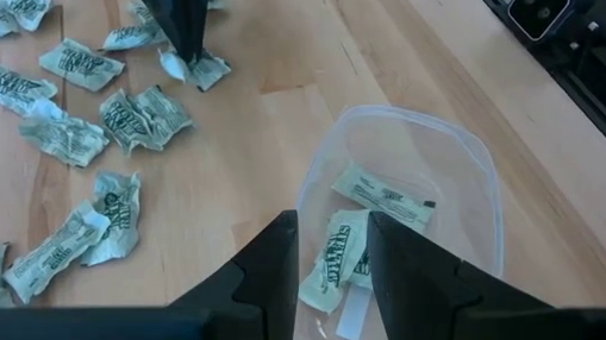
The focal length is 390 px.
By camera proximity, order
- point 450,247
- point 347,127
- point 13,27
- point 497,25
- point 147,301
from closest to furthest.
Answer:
point 147,301, point 450,247, point 347,127, point 13,27, point 497,25

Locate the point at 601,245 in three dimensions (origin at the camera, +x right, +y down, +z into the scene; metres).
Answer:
(0.183, 0.046, 0.236)

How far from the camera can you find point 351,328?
202 mm

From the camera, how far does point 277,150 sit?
0.840 ft

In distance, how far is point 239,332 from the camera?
0.145ft

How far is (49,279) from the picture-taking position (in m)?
0.198

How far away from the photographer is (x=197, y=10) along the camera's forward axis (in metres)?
0.261

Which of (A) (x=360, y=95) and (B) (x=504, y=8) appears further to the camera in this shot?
(B) (x=504, y=8)

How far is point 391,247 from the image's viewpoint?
8.6 cm

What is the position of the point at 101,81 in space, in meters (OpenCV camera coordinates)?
(-0.144, -0.063, 0.272)

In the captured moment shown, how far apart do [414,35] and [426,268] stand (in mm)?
294

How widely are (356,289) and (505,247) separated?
0.096m

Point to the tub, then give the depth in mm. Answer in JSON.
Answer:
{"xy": [475, 181], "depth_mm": 254}

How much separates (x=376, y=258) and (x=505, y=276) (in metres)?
0.164

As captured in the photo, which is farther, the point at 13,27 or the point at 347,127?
the point at 13,27

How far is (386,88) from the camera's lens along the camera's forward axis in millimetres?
291

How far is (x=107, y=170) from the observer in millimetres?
229

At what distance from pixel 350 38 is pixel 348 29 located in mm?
12
